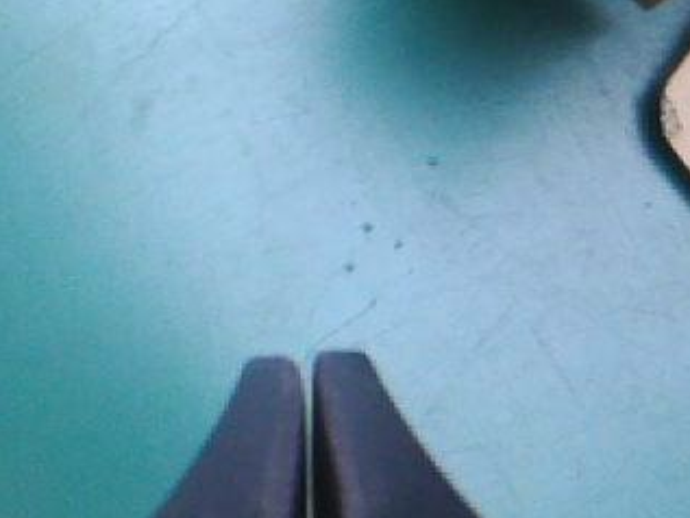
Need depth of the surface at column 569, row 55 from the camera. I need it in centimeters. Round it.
around 35 cm
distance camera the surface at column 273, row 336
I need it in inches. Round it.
around 13 in
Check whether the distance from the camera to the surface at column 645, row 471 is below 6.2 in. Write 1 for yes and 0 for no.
0
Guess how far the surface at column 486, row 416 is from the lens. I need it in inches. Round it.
around 13 in
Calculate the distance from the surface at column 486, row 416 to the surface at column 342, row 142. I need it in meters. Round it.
around 0.09 m
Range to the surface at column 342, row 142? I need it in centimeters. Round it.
around 34 cm
